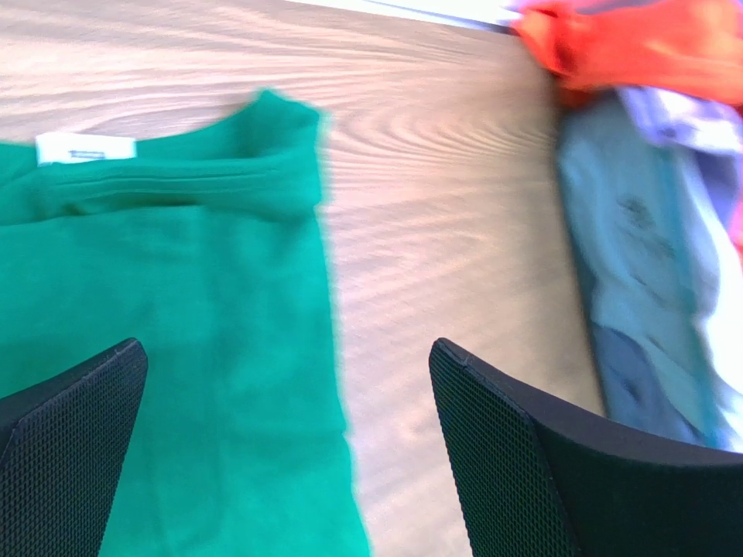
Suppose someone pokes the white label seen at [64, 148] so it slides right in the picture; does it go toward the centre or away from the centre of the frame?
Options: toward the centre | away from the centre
toward the centre
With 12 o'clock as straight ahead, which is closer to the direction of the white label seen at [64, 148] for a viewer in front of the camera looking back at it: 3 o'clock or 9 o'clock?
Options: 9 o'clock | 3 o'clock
3 o'clock
